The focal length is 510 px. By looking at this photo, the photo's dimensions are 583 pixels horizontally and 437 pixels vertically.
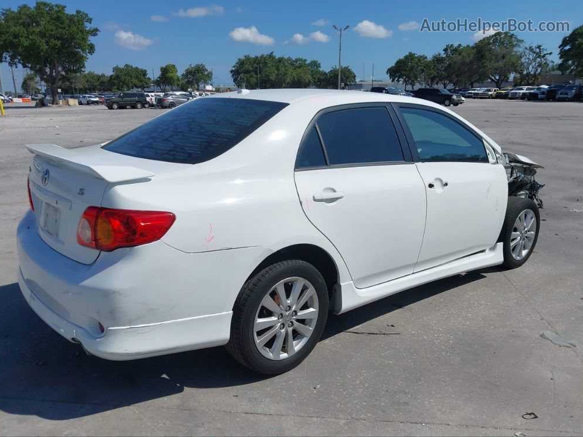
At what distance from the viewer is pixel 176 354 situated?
346 centimetres

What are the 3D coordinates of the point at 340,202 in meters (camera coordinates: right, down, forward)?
(0.31, -0.10, 3.23)

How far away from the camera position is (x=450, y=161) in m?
4.13

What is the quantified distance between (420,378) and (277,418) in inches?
38.7

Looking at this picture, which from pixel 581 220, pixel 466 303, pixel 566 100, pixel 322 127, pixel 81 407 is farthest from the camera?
pixel 566 100

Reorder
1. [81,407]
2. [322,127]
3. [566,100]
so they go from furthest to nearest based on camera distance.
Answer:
1. [566,100]
2. [322,127]
3. [81,407]

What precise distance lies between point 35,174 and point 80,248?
89 cm

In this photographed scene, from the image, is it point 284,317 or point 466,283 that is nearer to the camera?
point 284,317

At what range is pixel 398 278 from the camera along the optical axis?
380 cm

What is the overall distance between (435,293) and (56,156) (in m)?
3.28

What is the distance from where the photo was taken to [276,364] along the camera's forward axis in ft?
10.3

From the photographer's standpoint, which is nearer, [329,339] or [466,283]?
[329,339]

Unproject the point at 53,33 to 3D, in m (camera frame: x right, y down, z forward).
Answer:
(-23.53, -18.31, 50.33)

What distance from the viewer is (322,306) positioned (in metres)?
3.27

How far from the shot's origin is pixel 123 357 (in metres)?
2.60

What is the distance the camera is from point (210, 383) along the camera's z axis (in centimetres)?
311

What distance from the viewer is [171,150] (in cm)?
318

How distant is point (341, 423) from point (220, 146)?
171cm

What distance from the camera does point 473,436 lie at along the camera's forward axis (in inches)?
106

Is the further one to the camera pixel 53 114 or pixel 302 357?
pixel 53 114

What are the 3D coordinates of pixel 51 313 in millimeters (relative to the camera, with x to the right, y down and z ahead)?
(-1360, 535, 2885)

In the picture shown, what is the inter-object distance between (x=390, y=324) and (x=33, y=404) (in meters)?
2.48

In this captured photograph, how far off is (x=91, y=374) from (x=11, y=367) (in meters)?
0.53
